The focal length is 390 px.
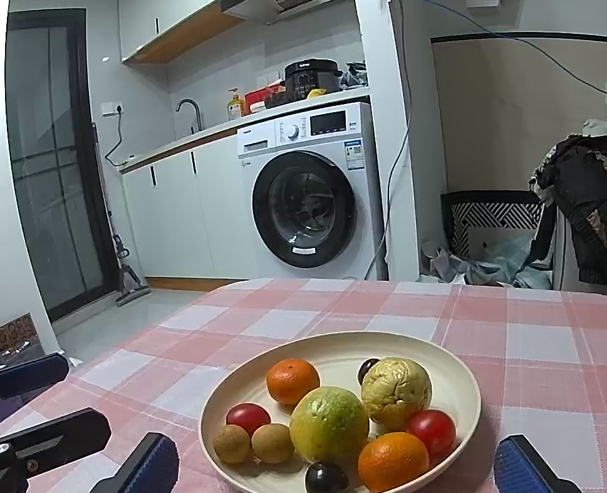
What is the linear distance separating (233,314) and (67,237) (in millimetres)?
2388

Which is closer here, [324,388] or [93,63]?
[324,388]

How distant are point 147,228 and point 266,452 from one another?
2635 millimetres

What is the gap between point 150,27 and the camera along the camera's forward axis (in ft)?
7.499

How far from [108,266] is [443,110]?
2427 mm

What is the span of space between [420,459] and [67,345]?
2.357 m

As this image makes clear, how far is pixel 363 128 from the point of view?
4.920ft

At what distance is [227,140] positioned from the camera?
201.1 centimetres

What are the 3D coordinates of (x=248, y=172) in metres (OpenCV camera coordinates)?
(-0.266, -0.363, 1.832)

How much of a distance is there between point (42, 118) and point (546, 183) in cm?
287.9

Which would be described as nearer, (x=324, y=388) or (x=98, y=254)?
(x=324, y=388)

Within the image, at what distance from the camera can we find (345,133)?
1529 mm

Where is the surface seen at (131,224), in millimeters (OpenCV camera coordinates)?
(-1280, -215, 2689)

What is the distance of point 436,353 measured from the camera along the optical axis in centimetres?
30.9

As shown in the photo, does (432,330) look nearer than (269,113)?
Yes

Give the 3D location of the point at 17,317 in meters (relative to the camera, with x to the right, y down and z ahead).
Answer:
(-1.333, 0.234, 1.398)

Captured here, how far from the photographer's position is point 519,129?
1.650 m

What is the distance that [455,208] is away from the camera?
74.99 inches

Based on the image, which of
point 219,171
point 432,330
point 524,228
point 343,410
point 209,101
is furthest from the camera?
point 209,101

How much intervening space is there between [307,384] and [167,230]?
2.375m

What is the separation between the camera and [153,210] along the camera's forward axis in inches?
99.08

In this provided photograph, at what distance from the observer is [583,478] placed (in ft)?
0.535

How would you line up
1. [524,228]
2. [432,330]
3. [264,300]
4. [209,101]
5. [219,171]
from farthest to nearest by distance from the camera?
[209,101]
[219,171]
[524,228]
[264,300]
[432,330]
